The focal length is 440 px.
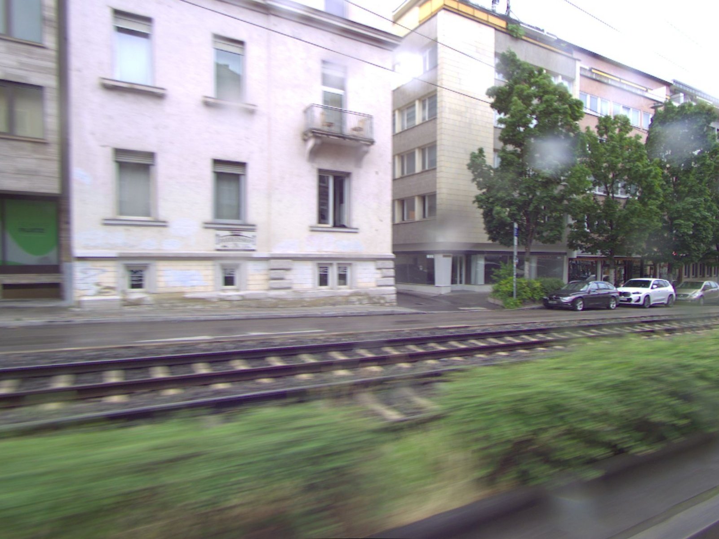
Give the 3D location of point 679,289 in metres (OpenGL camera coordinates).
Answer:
(20.44, -1.21, -28.15)

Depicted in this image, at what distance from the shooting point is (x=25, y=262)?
16568 millimetres

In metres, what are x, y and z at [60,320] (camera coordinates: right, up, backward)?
(-8.14, -1.35, -12.10)

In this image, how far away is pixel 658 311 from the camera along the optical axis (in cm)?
1802

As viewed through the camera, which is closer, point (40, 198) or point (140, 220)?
point (140, 220)

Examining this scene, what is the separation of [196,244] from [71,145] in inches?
184

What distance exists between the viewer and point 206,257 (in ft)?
52.5

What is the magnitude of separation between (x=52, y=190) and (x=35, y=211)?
3.17ft

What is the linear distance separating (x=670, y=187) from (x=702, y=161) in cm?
242

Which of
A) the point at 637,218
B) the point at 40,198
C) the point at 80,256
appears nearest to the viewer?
the point at 80,256

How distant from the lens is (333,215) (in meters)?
22.9

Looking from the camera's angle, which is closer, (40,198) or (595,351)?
(595,351)

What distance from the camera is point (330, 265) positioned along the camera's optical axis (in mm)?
18406

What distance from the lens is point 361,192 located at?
1908 cm

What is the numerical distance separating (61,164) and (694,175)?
37381mm

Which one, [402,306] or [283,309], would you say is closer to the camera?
[283,309]

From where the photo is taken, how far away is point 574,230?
28.0 m

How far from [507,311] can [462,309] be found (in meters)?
1.93

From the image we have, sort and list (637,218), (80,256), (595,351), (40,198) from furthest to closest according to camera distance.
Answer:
(637,218), (40,198), (80,256), (595,351)

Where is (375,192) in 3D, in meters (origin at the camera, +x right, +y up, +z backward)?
(0.69, 3.25, -19.45)

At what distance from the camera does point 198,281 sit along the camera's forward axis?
1584 centimetres

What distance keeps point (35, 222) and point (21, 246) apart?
97 cm

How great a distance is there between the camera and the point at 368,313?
640 inches
